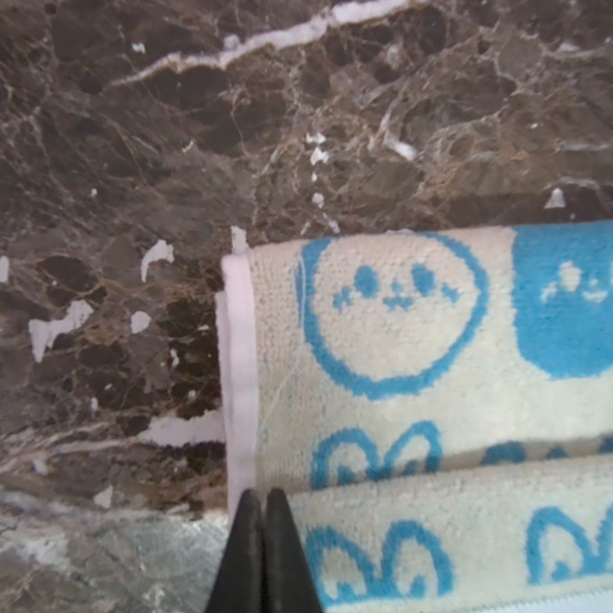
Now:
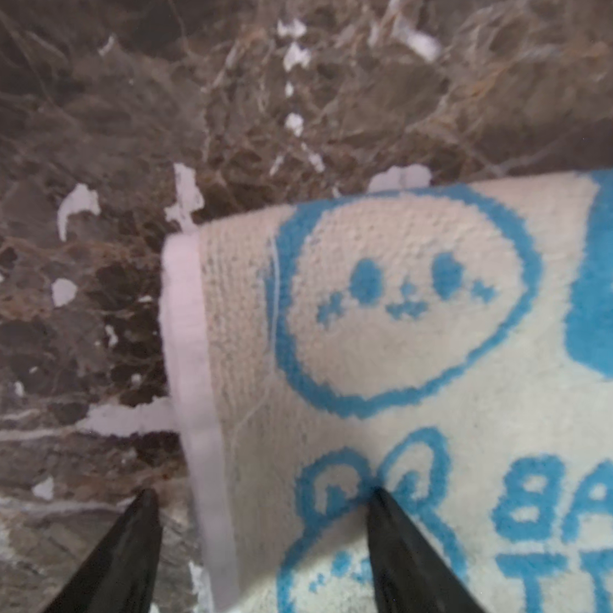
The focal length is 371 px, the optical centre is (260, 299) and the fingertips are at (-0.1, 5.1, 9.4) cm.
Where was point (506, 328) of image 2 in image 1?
[473, 327]
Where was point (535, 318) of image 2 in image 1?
[492, 320]
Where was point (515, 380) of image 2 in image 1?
[487, 376]
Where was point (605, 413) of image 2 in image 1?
[554, 408]
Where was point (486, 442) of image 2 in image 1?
[471, 434]
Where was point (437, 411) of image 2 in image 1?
[433, 404]
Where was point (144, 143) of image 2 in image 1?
[210, 211]
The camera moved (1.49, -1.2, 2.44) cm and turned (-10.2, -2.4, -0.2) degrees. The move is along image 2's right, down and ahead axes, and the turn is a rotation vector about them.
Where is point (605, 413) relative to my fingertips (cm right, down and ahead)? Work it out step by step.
Match in image 1: (554, 408)
Lens distortion: small
Corrected for the turn = (554, 408) rotated by (10.2, 2.4, 0.2) degrees = (569, 343)
Parallax in y = 343 - 413 = -70 px
Pixels from centre = 343 - 299 = 44 px
Depth = (focal length * move down - pixels from centre * move ahead) / parallax = (371 * (-1.2) - 44 * 2.44) / (-70) = (-445.2 - 107.36) / (-70) = -552.56 / (-70) = 7.9 cm
Right of the camera = (x - centre x) * depth / focal length = (605 - 260) * 7.9 / 371 = 7.3 cm
Down from the camera = (y - centre y) * depth / focal length = (413 - 299) * 7.9 / 371 = 2.4 cm
Offset = (right, down, depth) - fingertips = (7.3, 2.4, 7.9) - (-0.1, 5.1, 9.4) = (7.4, -2.7, -1.5) cm
Between the fingers? no
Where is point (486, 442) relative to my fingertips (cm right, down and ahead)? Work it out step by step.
Match in image 1: (471, 434)
Lens distortion: small
Corrected for the turn = (471, 434) rotated by (10.2, 2.4, 0.2) degrees = (481, 366)
Parallax in y = 366 - 442 = -76 px
Pixels from centre = 366 - 299 = 67 px
Depth = (focal length * move down - pixels from centre * move ahead) / parallax = (371 * (-1.2) - 67 * 2.44) / (-76) = (-445.2 - 163.48) / (-76) = -608.68 / (-76) = 8.0 cm
Right of the camera: about 4.9 cm
Down from the camera: about 2.9 cm
Offset = (right, down, depth) - fingertips = (4.9, 2.9, 8.0) - (-0.1, 5.1, 9.4) = (5.0, -2.2, -1.4) cm
Between the fingers? no
